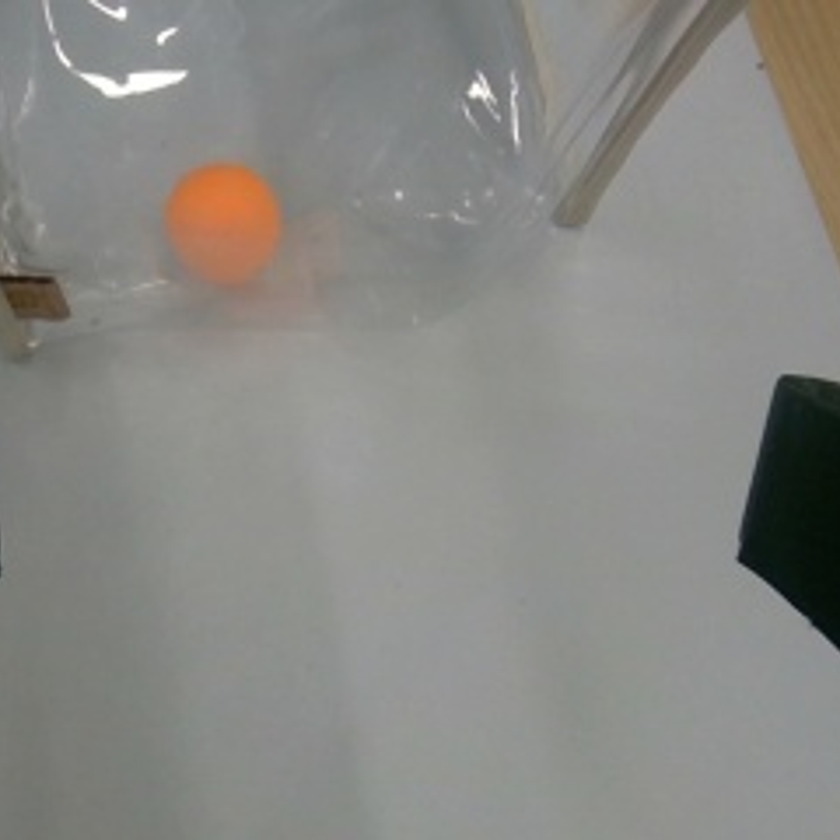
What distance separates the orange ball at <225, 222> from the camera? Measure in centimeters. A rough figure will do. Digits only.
30
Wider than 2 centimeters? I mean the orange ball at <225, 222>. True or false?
true
